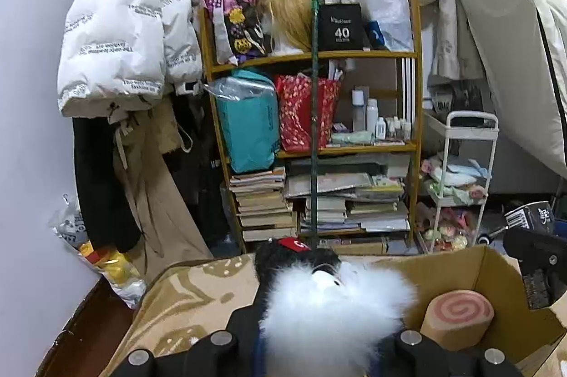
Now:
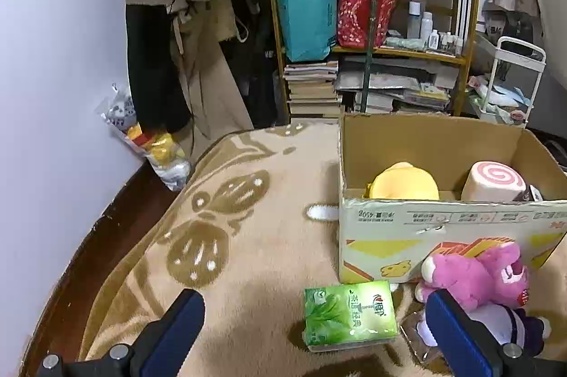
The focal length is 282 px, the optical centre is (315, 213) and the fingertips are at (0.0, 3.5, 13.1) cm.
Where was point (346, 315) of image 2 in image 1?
out of view
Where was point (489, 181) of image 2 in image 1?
[449, 322]
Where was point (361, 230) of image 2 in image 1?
out of view
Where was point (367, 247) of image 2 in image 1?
out of view
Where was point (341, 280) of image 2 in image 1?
out of view
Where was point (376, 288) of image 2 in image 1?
out of view
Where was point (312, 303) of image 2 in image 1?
out of view
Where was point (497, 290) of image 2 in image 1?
out of view
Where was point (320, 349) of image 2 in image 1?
out of view
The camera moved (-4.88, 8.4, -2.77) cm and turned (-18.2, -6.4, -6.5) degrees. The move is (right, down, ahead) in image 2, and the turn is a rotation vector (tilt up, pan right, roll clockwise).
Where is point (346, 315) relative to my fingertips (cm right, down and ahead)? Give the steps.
In image 1: out of view, so can't triangulate
Estimated depth ≈ 21.5 cm
Right of the camera ≈ 2.5 cm
Down from the camera ≈ 8.3 cm
From the fingertips = (right, down, depth) - fingertips = (2.5, 8.3, 21.5) - (0.0, 3.5, 13.1) = (2.5, 4.8, 8.4) cm
Would closing now pinch that exact spot? no
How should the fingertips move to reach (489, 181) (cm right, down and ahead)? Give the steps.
In image 1: (449, 322)
Lens distortion: too large to triangulate
Estimated depth ≈ 28.0 cm
Right of the camera ≈ 20.3 cm
Down from the camera ≈ -3.7 cm
From the fingertips = (right, down, depth) - fingertips = (20.3, -3.7, 28.0) - (0.0, 3.5, 13.1) = (20.3, -7.2, 14.9) cm
Would closing now pinch that exact spot? no
